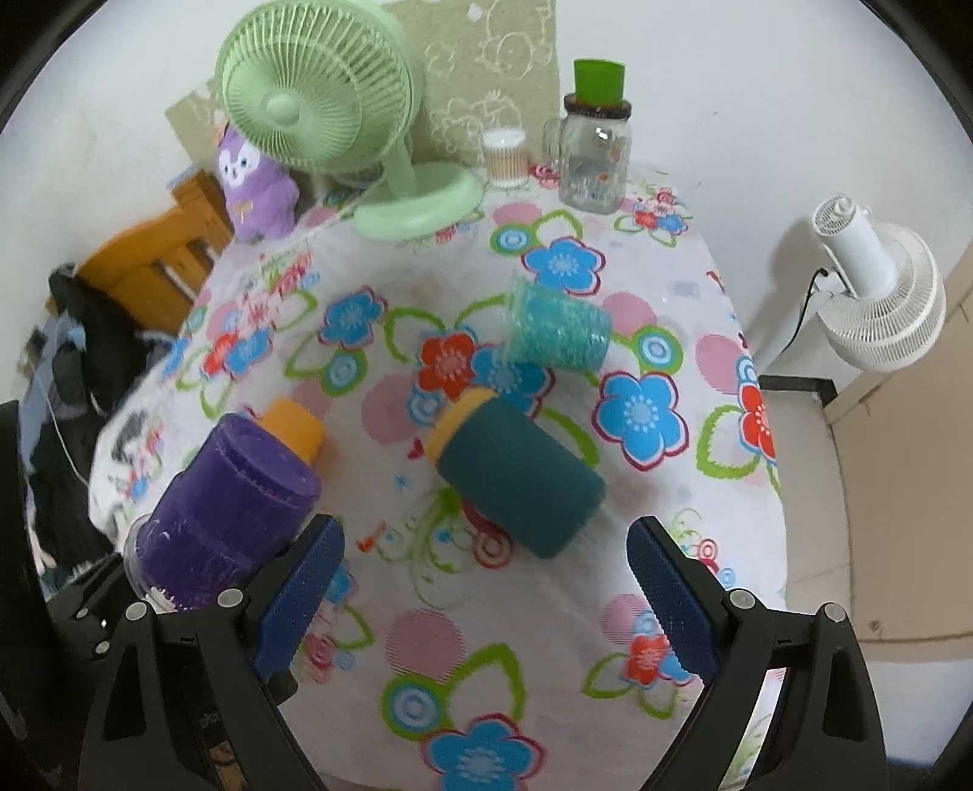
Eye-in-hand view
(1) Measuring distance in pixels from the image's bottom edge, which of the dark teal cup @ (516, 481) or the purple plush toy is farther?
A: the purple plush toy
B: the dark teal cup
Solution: A
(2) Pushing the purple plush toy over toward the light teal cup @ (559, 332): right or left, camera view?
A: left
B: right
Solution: B
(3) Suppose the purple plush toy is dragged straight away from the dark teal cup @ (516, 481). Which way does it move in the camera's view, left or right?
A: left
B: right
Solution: A
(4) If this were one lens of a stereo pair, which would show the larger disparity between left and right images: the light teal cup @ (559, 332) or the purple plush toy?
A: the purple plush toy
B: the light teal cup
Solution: B
